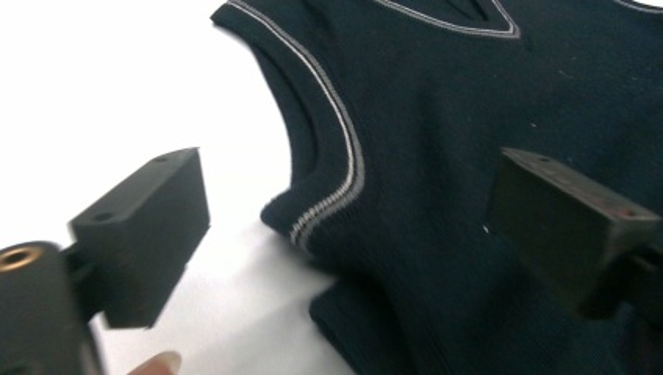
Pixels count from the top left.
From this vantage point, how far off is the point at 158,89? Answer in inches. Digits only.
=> 7.3
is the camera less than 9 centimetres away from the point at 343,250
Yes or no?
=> No
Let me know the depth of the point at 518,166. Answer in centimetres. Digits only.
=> 8.6
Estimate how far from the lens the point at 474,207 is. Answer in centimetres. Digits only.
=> 16.5
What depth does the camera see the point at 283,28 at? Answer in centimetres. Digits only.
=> 22.5
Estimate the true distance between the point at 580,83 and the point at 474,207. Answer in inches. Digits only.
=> 6.2
